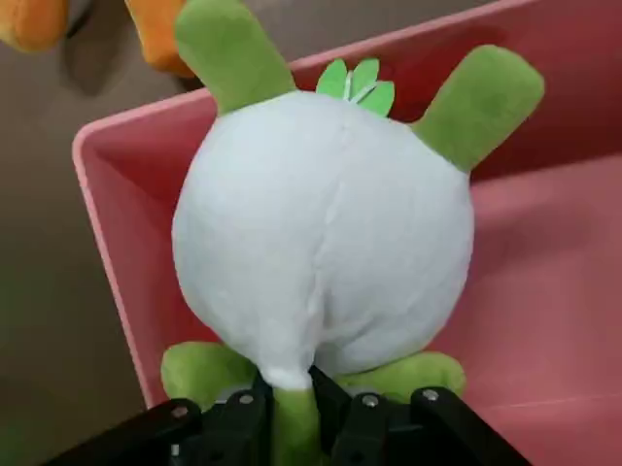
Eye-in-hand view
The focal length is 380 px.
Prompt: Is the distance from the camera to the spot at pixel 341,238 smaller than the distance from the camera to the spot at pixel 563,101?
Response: Yes.

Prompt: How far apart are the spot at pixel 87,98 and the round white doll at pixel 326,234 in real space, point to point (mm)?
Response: 247 millimetres.

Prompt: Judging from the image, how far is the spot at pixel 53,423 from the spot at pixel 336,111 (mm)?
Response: 361 millimetres.

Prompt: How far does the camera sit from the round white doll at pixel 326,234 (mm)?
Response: 129 millimetres.

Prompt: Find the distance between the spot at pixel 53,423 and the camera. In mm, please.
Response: 321 millimetres.

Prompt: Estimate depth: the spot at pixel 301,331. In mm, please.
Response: 128 millimetres.

